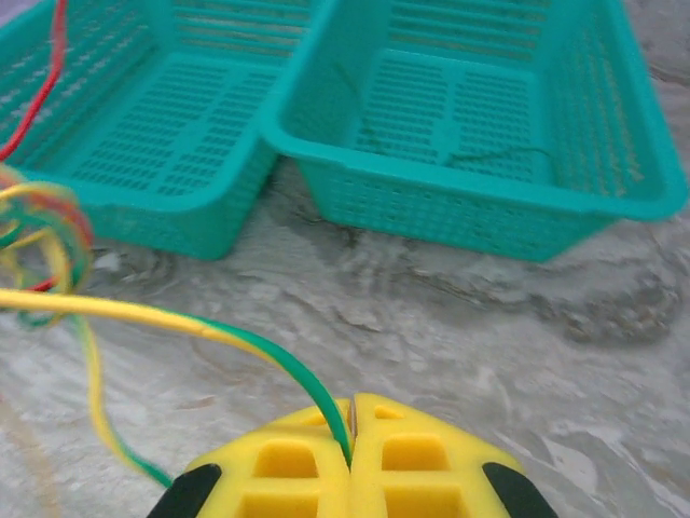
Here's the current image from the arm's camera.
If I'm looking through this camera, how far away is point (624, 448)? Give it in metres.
It's about 0.257 m away.

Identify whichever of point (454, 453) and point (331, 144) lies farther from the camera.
That would be point (331, 144).

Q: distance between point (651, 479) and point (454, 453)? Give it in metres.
~0.263 m

